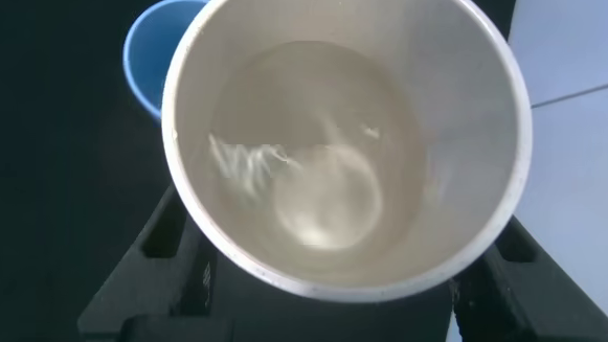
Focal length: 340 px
the spot at pixel <593, 149> camera range: 28.9cm
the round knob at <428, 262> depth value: not in frame
beige cup (x, y): <345, 134>
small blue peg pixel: not in view
